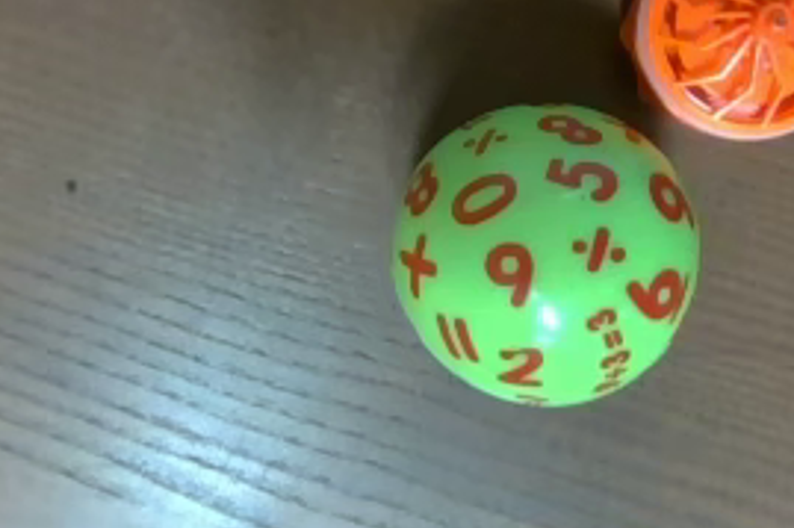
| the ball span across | 6.0 cm |
